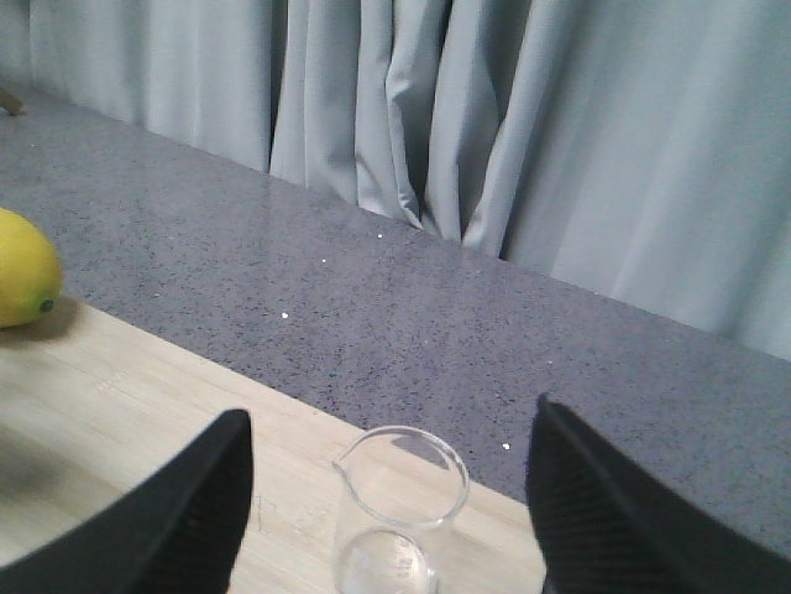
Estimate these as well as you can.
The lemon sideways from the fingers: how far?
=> Should be 19.8 cm to the left.
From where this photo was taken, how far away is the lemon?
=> 33.3 cm from the camera.
